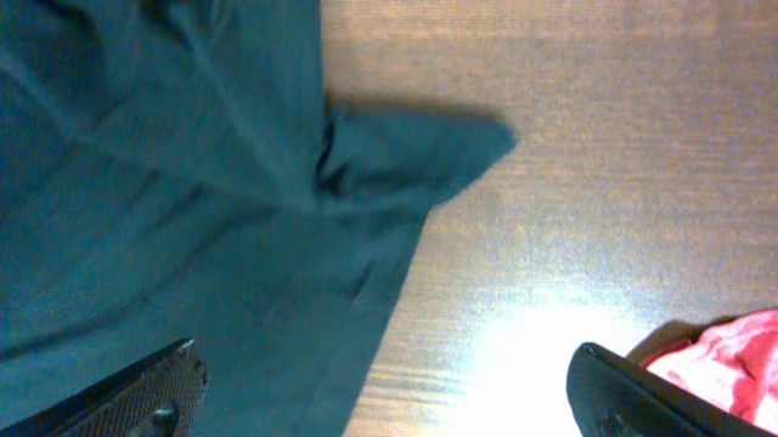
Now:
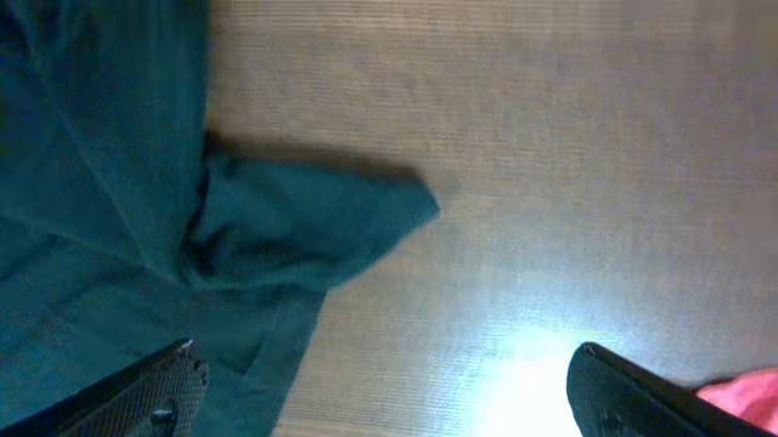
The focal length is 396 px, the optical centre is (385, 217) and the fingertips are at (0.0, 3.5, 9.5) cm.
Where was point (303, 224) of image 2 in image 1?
[409, 157]
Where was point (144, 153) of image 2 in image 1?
[281, 100]
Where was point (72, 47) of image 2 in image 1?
[222, 35]
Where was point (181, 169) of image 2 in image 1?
[310, 113]
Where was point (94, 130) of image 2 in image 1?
[244, 89]
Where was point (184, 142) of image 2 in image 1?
[310, 90]
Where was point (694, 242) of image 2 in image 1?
[695, 198]
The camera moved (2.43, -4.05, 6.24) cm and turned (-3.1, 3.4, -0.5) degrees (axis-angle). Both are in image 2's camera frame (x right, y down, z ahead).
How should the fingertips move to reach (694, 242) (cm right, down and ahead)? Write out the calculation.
Same point in image 1: (695, 198)
Lens distortion: small
Corrected for the turn = (695, 198) rotated by (3.1, -3.4, 0.5) degrees = (660, 180)
Disparity in y = 180 - 242 = -62 px
Pixels from centre = 180 - 217 = -37 px
Depth = (focal length * move down - pixels from centre * move ahead) / disparity = (396 * (-4.05) - (-37) * 6.24) / (-62) = (-1603.8 - (-230.88)) / (-62) = -1372.92 / (-62) = 22.1 cm
Right of the camera: about 17.5 cm
Down from the camera: about 1.4 cm
Offset = (right, down, depth) - fingertips = (17.5, 1.4, 22.1) - (0.0, 3.5, 9.5) = (17.5, -2.1, 12.6) cm
If I closed now, would that point be between the fingertips? no
